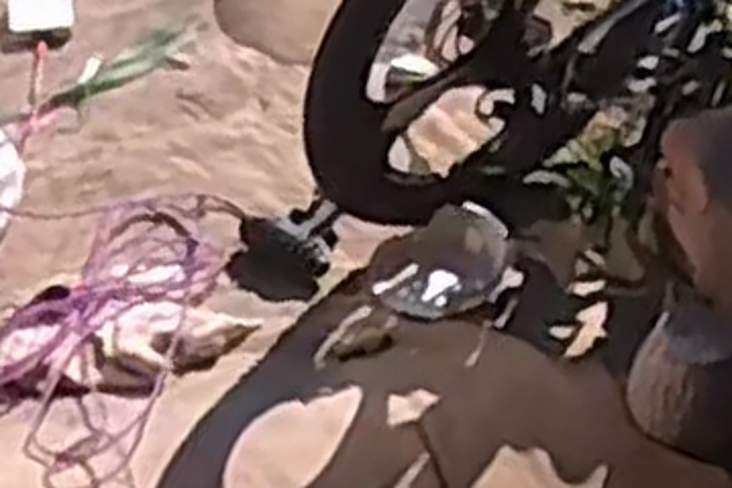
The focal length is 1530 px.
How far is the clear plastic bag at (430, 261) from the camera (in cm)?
187.6
